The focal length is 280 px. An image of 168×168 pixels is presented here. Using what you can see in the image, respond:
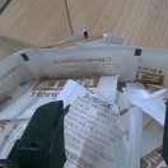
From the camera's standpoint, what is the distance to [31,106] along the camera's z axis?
0.16 m

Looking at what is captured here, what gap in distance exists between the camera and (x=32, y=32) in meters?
0.27

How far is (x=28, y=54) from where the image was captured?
0.16 m

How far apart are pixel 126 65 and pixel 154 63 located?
0.02 m

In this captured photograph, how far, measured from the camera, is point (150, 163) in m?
0.14

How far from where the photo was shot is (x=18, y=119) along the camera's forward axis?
15.5 cm

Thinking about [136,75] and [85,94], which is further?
[136,75]

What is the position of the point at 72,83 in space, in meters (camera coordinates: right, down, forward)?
(-0.006, 0.000, 0.150)

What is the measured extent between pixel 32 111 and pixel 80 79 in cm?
3.8

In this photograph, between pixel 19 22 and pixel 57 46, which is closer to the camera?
pixel 57 46

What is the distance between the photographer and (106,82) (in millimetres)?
168

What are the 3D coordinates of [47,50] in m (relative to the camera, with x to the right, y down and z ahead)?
(-0.021, -0.019, 0.161)

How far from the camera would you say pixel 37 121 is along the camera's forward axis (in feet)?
0.28

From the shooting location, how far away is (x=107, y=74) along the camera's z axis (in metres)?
0.17

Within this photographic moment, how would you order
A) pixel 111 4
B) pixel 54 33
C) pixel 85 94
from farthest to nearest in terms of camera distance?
1. pixel 54 33
2. pixel 111 4
3. pixel 85 94

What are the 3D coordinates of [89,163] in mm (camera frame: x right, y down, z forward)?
(3, 36, 123)

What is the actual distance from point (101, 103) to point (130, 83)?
0.05m

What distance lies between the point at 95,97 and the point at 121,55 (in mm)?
37

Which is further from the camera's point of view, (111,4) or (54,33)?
(54,33)

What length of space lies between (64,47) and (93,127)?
5.5 cm

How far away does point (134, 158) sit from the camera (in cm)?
10.7

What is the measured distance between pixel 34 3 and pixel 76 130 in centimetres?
19.1

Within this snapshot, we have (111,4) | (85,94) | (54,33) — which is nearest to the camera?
(85,94)
